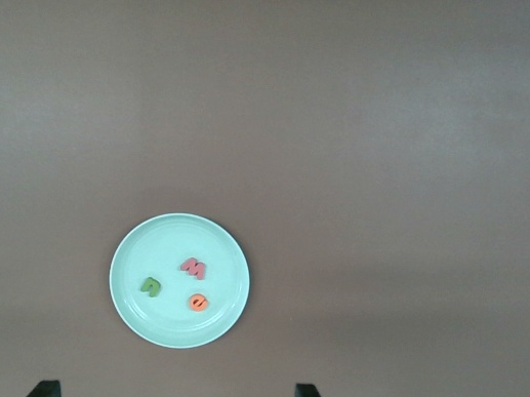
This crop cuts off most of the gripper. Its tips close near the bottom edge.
<question>Along the tool's pointing axis, how far past the tip is the blue plate @ x=151, y=255?</question>
<answer>41.6 centimetres</answer>
<question>Estimate the left/right move needed to align the gripper with the blue plate @ x=151, y=255.</question>
<answer>left 6.7 centimetres</answer>
